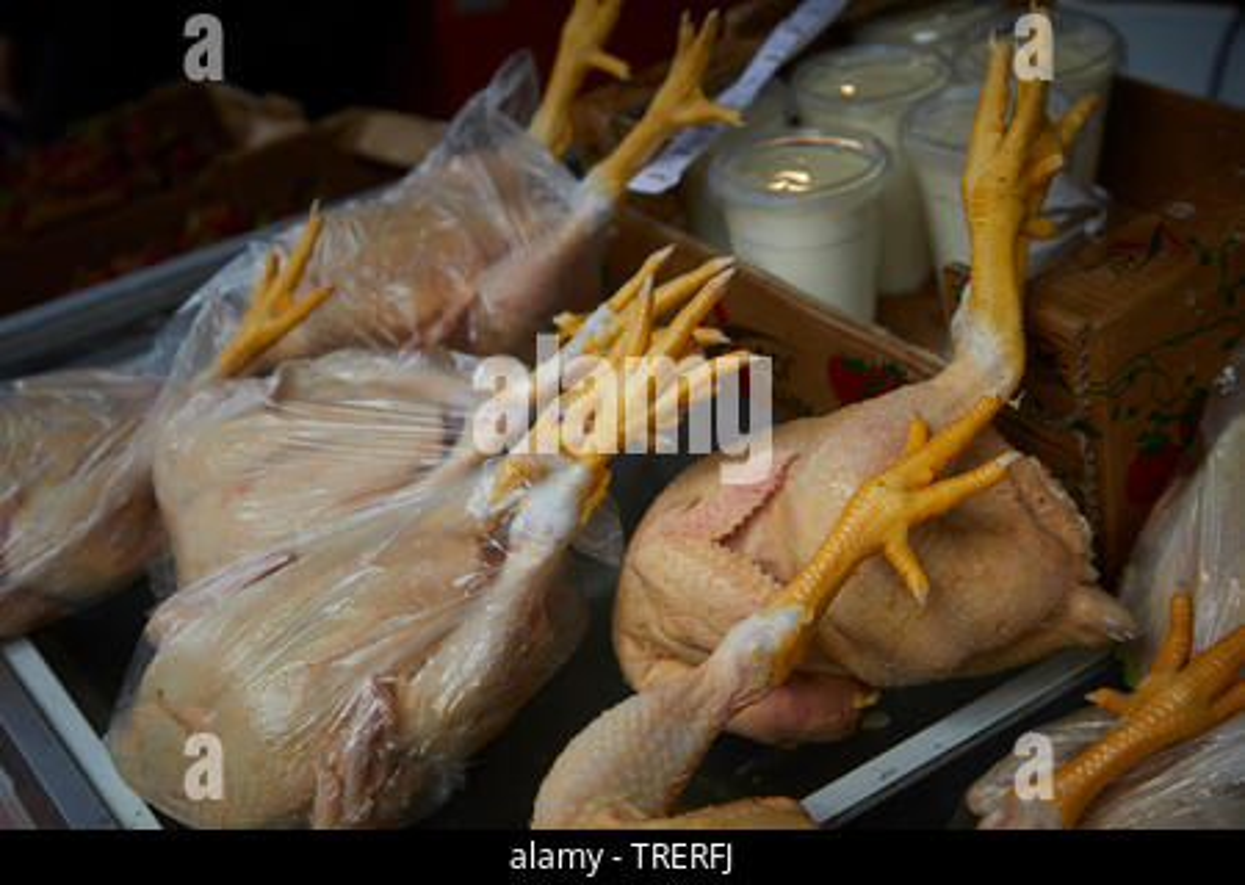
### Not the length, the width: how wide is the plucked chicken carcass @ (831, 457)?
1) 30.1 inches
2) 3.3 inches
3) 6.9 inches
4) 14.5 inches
3)

